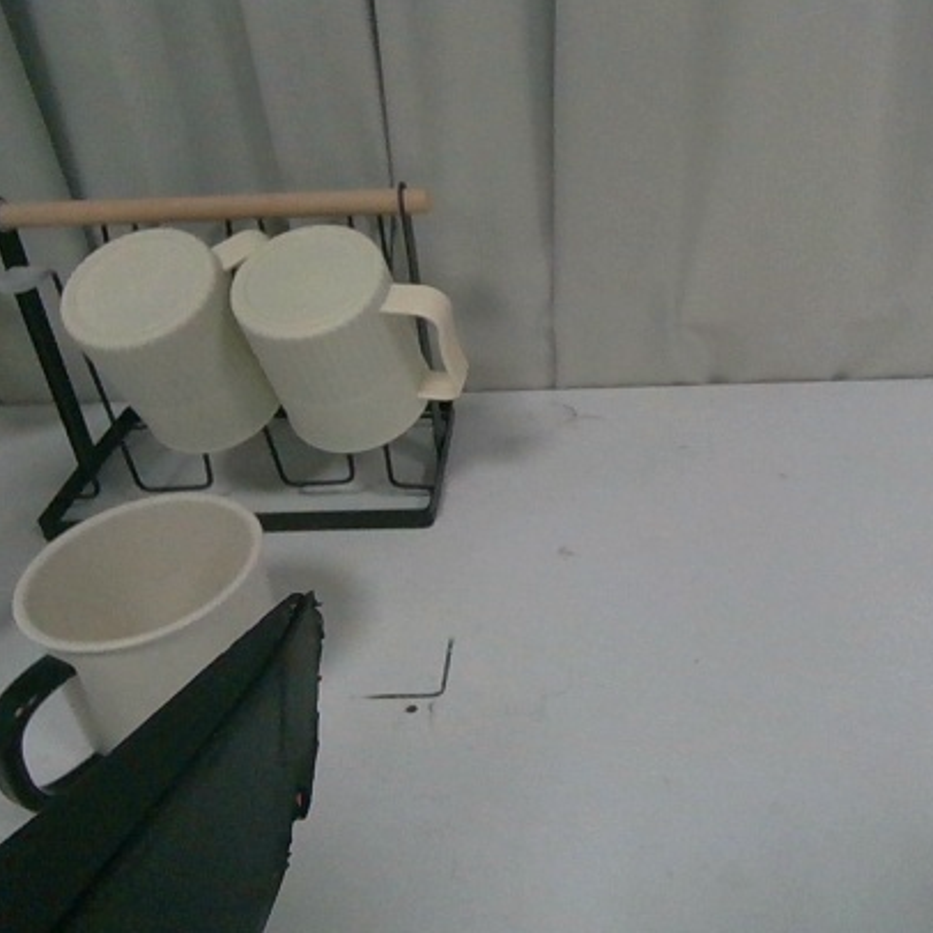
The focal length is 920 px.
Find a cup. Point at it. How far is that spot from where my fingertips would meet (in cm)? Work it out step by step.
Where the fingertips would meet: at (654, 598), depth ≈ 10.0 cm
Cup: at (322, 313), depth ≈ 42.2 cm
Forward = object depth - fingertip depth = 42.2 - 10.0 = 32.2 cm
Right of the fingertips ≈ -12.8 cm
Down from the fingertips ≈ -5.9 cm
Distance = √(forward² + right² + down²) = √(32.2² + (-12.8)² + (-5.9)²) = 35.1 cm
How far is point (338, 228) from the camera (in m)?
0.449
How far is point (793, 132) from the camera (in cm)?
52.9
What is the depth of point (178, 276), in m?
0.432
